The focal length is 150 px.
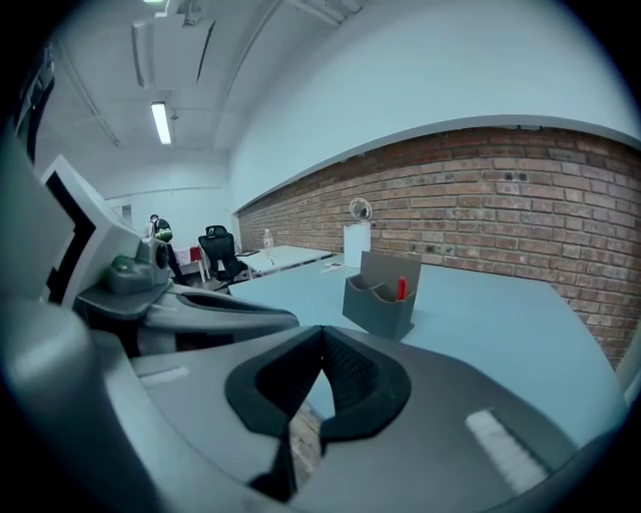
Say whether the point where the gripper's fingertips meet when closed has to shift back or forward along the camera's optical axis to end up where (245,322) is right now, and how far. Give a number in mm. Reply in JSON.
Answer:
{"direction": "back", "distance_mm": 24}

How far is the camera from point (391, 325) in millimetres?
254

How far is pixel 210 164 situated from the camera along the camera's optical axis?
2.866 metres

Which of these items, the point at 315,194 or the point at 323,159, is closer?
the point at 323,159

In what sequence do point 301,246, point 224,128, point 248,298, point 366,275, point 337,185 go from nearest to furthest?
point 366,275, point 248,298, point 337,185, point 301,246, point 224,128

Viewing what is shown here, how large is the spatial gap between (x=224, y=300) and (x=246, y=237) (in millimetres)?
3264

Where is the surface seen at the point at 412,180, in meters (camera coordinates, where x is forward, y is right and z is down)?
(0.671, 0.461, -0.377)

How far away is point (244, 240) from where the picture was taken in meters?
3.157

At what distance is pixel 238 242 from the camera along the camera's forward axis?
11.359ft

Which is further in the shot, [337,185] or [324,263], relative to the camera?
[337,185]

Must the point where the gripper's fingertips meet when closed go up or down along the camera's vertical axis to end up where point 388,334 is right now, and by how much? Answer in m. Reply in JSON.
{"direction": "down", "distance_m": 0.102}

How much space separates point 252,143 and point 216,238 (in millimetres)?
1460

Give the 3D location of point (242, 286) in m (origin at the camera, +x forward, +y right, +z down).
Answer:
(0.601, -0.344, 0.139)

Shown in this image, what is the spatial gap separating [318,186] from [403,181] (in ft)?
2.230

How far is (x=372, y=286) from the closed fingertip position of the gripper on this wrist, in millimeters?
276

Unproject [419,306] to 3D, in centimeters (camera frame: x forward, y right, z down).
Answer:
(36.5, 26.6, 14.4)

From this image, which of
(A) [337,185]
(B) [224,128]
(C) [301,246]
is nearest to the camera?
(A) [337,185]

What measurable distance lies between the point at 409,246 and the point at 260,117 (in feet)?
7.679

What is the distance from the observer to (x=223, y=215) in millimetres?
3242

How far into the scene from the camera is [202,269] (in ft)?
8.327

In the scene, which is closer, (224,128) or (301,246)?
(301,246)

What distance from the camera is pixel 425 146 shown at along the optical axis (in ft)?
1.887

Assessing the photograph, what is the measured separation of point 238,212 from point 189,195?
4.247 feet

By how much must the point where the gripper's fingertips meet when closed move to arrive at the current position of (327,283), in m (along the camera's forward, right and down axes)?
(0.480, 0.024, 0.062)

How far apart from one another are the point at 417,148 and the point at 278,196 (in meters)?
1.477

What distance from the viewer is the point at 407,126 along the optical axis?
1.670ft

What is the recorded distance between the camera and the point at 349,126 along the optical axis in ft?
2.373
